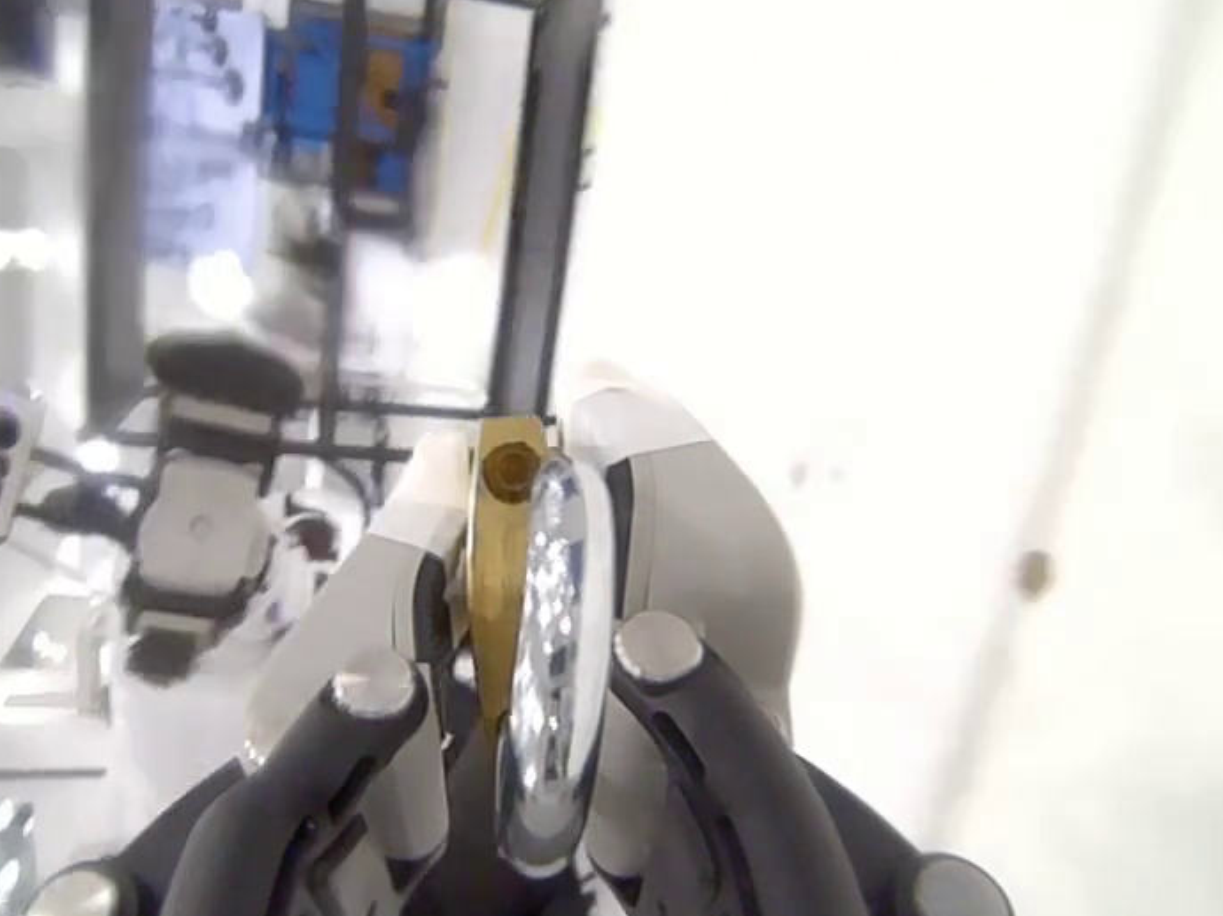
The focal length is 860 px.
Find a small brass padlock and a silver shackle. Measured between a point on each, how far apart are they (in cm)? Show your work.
Small brass padlock: at (493, 564), depth ≈ 10.2 cm
Silver shackle: at (550, 667), depth ≈ 8.8 cm
Gap across the image ≈ 1.1 cm
Depth gap = 10.2 − 8.8 = 1.4 cm
Straight-line distance = √(gap across the image² + depth gap²) = √(1.1² + 1.4²) = 1.8 cm
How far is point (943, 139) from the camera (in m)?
0.266
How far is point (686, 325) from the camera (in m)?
0.442
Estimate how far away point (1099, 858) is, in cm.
20.1
